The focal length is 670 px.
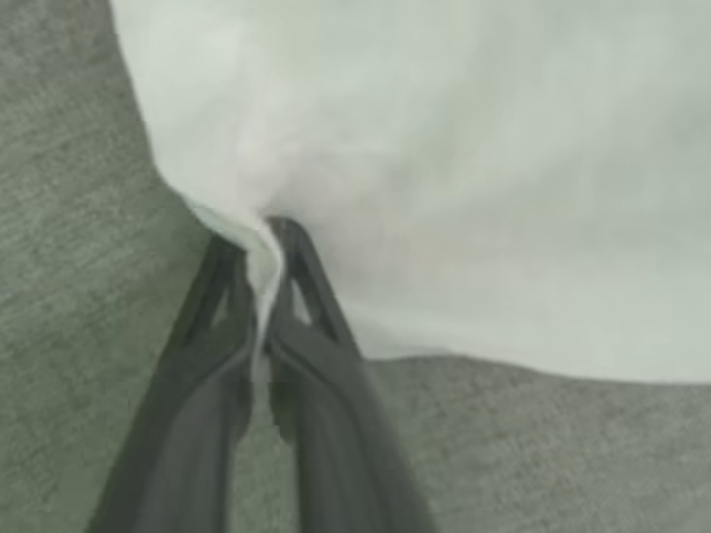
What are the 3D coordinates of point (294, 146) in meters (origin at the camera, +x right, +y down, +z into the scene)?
(-0.008, -0.017, 0.092)

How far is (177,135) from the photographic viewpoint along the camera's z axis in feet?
0.28

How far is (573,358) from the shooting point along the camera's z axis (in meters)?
0.11

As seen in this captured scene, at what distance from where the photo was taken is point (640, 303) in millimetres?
112

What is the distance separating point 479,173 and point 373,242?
18 millimetres

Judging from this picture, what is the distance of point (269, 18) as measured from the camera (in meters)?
0.09

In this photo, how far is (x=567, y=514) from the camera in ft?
0.39

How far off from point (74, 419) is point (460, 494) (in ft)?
0.20

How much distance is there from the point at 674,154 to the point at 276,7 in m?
0.06

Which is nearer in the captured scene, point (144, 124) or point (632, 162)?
point (144, 124)

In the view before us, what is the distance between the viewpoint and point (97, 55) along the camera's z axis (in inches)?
2.91

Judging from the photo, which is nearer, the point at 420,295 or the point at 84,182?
the point at 84,182

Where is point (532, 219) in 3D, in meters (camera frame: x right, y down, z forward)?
(0.026, -0.007, 0.104)

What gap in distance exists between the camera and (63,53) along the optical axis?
7.3 centimetres

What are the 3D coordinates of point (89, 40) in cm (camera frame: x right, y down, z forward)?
(-3.1, -2.7, 7.3)

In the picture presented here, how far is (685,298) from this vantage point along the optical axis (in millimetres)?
114

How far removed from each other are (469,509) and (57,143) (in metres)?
0.09

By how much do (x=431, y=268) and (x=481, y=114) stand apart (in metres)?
0.02

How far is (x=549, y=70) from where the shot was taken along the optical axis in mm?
98

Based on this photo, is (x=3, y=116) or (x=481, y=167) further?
(x=481, y=167)

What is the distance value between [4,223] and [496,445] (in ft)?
0.27
